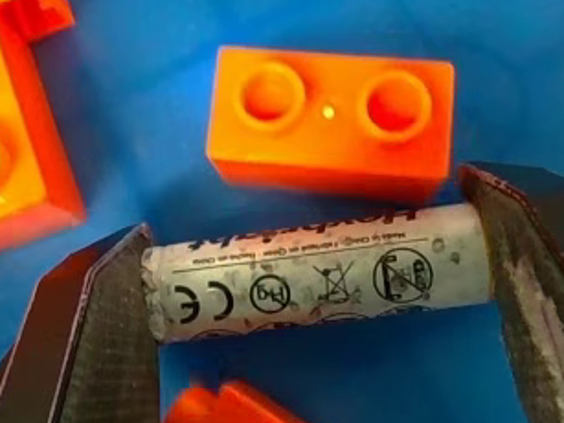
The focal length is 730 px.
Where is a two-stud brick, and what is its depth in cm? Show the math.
Location: (331, 122)
Edges: (209, 115), (453, 132)
Size in the image = sqrt((453 - 209)^2 + (132 - 115)^2) = 245 px
True size: about 3.2 cm
Distance from the camera = focal length * true size / size in the image = 730 * 3.2 / 245 = 9.5 cm
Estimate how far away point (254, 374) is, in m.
0.10
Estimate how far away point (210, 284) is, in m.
0.10
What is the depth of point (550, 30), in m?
0.11
